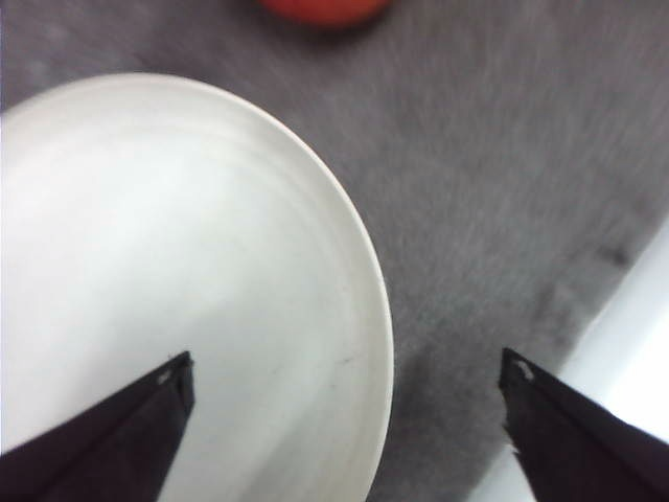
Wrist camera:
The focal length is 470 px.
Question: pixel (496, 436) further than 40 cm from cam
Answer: no

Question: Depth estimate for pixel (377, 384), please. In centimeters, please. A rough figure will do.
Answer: I'd estimate 15 cm.

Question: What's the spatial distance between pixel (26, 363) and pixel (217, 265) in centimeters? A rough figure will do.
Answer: Best guess: 9 cm.

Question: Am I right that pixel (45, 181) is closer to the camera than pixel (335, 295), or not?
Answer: no

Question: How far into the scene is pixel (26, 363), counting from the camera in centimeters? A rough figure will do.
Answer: The depth is 19 cm.

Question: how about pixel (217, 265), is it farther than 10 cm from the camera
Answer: yes

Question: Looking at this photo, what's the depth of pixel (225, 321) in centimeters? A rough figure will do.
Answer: 18 cm from the camera.

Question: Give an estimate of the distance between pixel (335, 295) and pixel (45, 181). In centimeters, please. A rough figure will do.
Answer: roughly 13 cm

